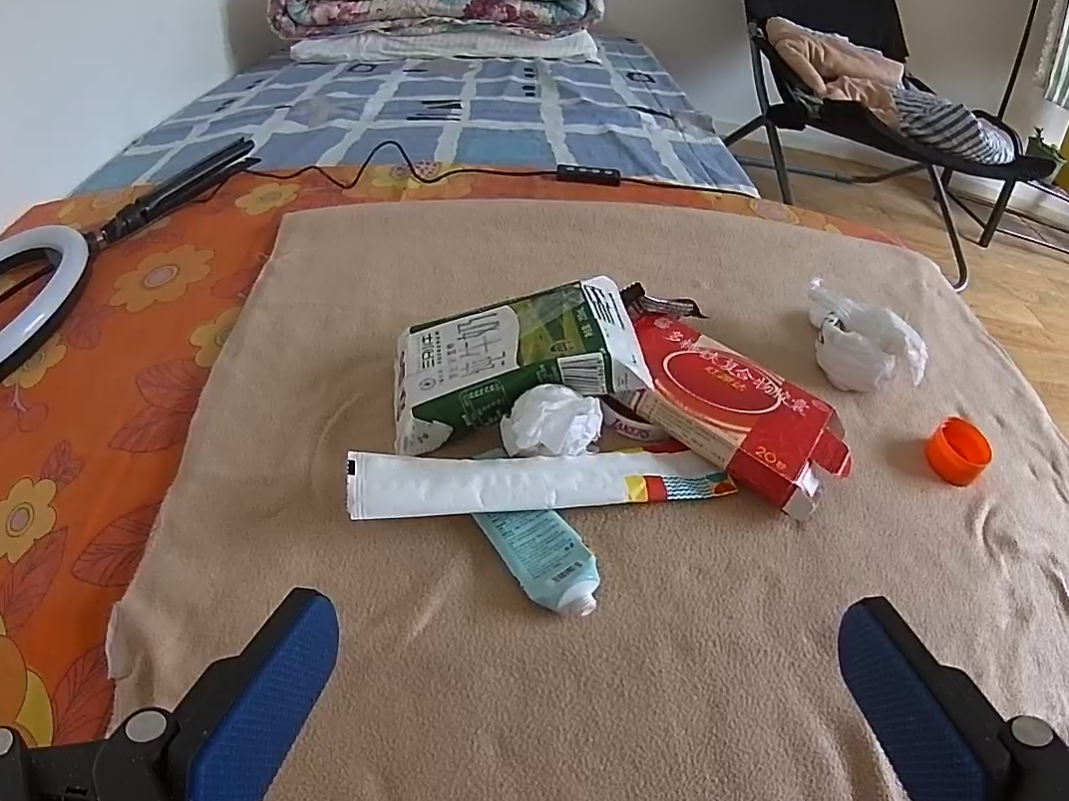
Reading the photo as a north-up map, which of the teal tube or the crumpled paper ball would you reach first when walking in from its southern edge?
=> The teal tube
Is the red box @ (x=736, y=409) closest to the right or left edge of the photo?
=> Right
